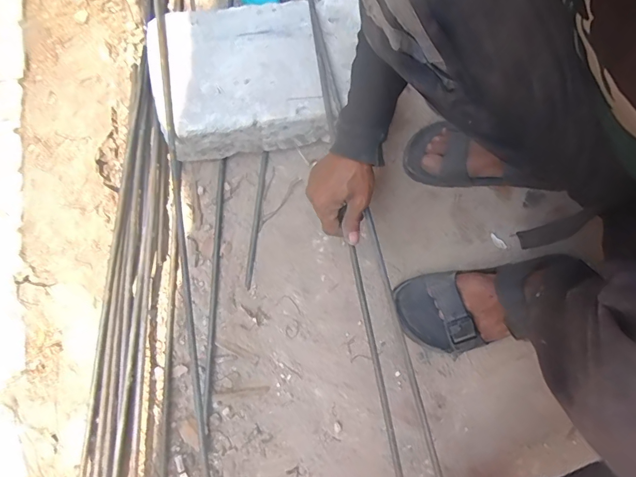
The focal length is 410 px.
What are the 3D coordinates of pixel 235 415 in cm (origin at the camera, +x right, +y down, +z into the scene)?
(-10.9, 23.9, 58.5)

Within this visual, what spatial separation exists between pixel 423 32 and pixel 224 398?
0.518 metres

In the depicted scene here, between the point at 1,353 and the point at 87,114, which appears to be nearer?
the point at 1,353

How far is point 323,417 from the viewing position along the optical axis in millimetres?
579

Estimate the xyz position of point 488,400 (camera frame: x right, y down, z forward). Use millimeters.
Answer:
(238, 225, 568)

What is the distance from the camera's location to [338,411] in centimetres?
57.7

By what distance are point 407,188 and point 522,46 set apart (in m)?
0.323

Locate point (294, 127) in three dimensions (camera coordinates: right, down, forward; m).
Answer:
(-0.032, -0.162, 0.588)

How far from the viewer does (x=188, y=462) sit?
0.573 meters

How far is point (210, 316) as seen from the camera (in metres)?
0.611

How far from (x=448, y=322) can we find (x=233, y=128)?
0.396 metres

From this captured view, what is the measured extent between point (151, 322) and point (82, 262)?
12.3 cm

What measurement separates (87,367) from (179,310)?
0.125 m

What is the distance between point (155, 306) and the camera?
60.6 centimetres

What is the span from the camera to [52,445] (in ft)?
1.781

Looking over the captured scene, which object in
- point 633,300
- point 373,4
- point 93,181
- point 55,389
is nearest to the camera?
point 633,300

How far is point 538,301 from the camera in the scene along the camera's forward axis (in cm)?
40.0

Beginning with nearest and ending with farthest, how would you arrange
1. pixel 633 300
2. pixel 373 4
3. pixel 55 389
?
pixel 633 300 < pixel 373 4 < pixel 55 389

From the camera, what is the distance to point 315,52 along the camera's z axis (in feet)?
1.896

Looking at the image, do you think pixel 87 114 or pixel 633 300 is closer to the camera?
pixel 633 300

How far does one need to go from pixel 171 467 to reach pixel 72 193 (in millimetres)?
397

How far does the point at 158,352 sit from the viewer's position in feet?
1.941
